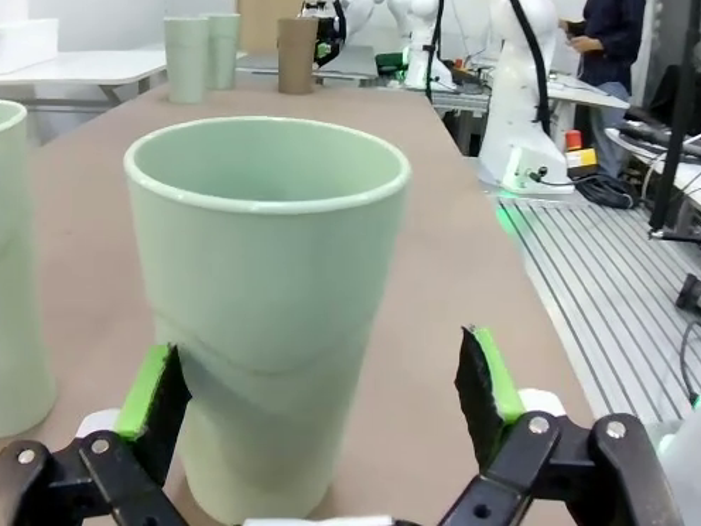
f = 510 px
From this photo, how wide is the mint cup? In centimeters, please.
Approx. 7.1 centimeters.
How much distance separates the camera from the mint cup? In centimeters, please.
Approx. 13.1 centimeters.
